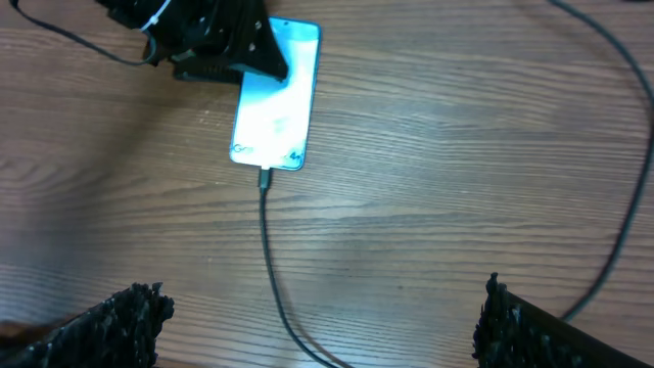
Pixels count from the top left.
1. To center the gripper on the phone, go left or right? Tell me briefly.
Left, that's it.
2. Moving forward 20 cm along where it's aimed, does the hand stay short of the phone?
yes
